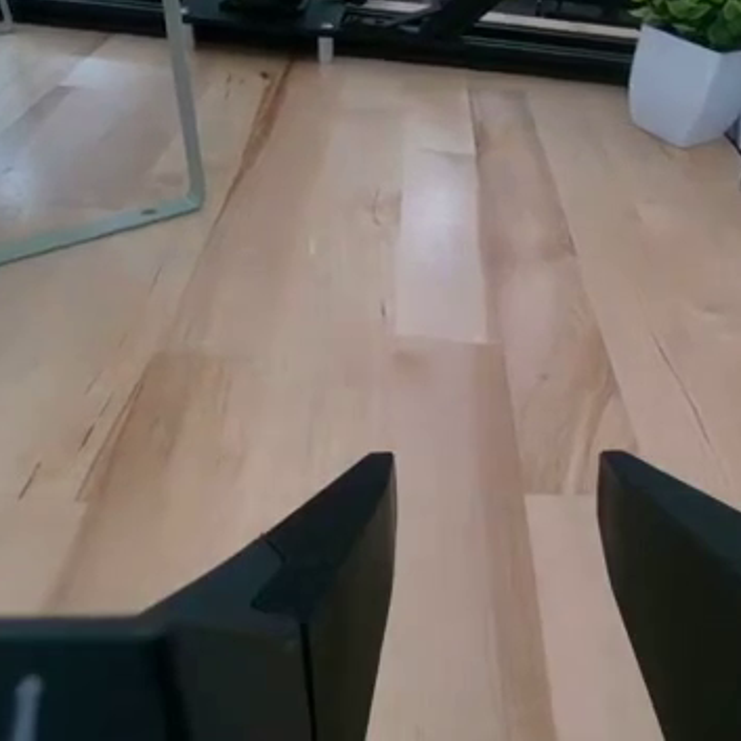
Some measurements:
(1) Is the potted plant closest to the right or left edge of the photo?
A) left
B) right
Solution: B
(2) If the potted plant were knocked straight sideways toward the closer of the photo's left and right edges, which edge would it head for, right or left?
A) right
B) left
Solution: A
